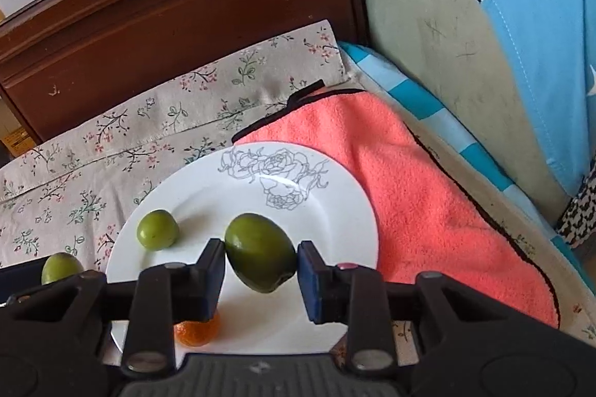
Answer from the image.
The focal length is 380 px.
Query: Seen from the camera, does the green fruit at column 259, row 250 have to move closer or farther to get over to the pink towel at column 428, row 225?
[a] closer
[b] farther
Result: b
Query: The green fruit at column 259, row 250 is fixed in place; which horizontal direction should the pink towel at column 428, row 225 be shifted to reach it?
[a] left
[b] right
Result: a
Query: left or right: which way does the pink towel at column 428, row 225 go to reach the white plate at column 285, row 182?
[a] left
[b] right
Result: a
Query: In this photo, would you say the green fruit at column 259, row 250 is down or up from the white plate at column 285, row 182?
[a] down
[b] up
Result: a
